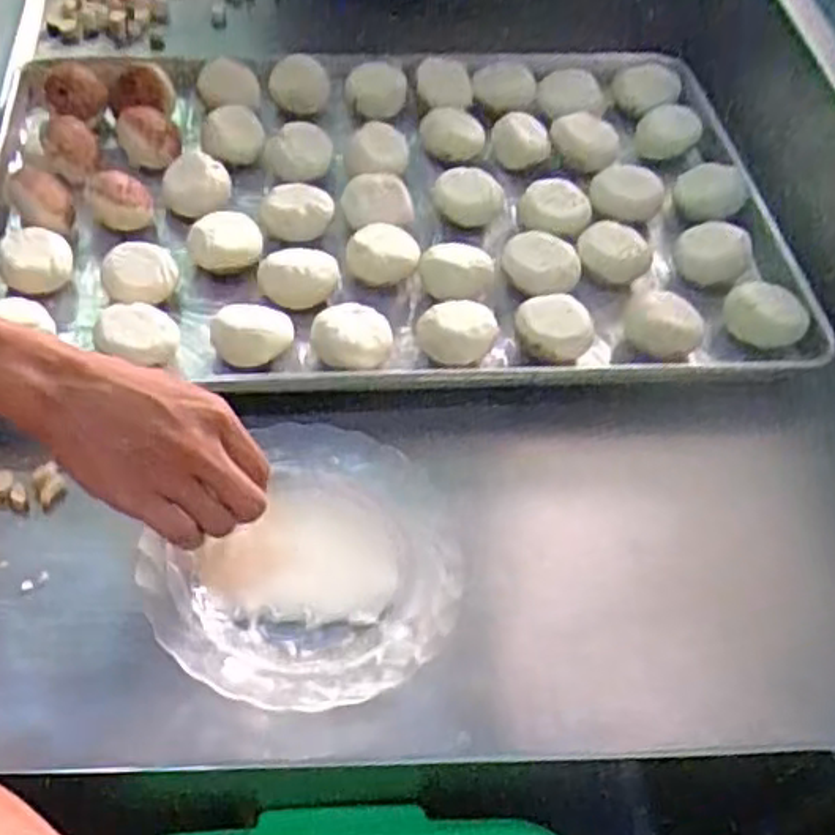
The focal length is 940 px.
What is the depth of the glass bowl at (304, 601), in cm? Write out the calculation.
Opposite edges: (134, 570), (462, 572)
True span ≈ 19.6 cm
Span in the image = √((462 − 134)² + (572 − 570)²) = 328 px
Depth = focal length × true span / span in the image = 940 × 19.6 / 328 = 56.2 cm
